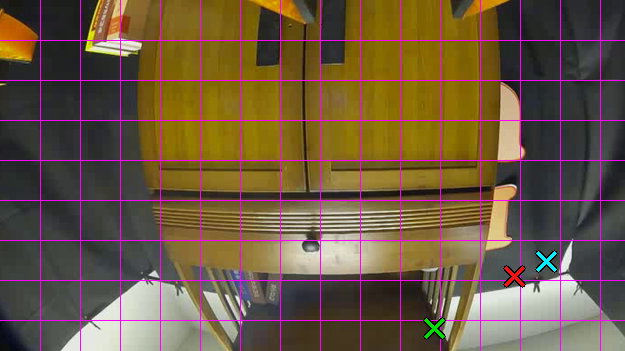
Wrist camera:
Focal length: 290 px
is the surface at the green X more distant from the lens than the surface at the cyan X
no
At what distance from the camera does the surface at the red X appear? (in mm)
approximately 959 millimeters
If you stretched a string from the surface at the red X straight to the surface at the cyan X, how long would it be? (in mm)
approximately 172 millimeters
